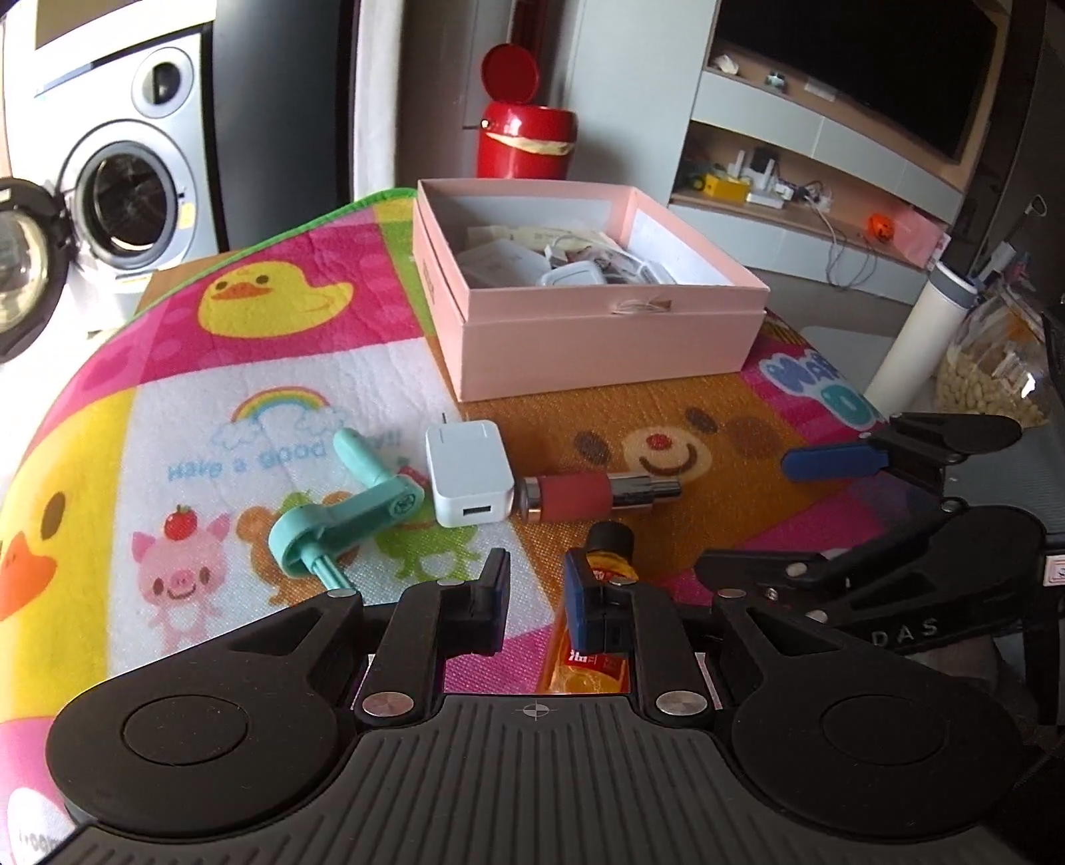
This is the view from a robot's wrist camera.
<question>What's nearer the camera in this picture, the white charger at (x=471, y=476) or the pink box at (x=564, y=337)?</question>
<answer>the white charger</answer>
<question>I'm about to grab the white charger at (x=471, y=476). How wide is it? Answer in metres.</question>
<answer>0.035 m</answer>
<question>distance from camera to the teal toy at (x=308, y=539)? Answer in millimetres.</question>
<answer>175 mm</answer>
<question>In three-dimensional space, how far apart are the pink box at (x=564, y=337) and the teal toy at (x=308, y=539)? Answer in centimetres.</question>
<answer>16.5 cm</answer>
